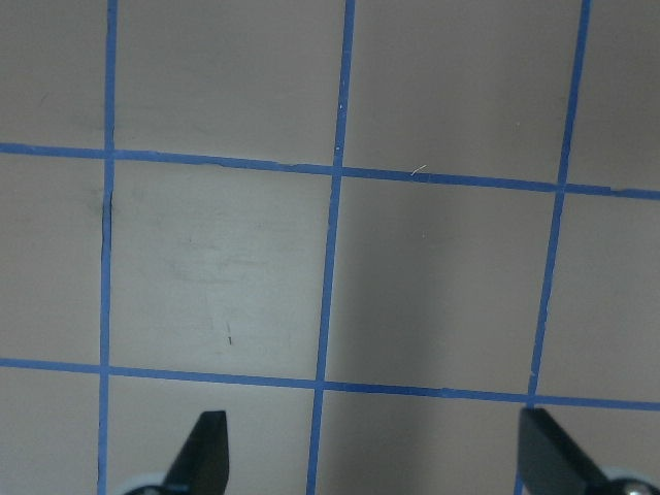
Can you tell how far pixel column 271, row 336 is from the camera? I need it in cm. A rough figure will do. 53 cm.
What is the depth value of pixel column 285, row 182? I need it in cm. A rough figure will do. Pixel column 285, row 182 sits about 51 cm away.
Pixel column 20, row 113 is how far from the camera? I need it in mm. That's 496 mm.
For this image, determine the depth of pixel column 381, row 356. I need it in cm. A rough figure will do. Pixel column 381, row 356 sits about 53 cm away.
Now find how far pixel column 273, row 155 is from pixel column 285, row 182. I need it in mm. Roughly 30 mm.
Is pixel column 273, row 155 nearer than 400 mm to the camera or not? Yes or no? No.
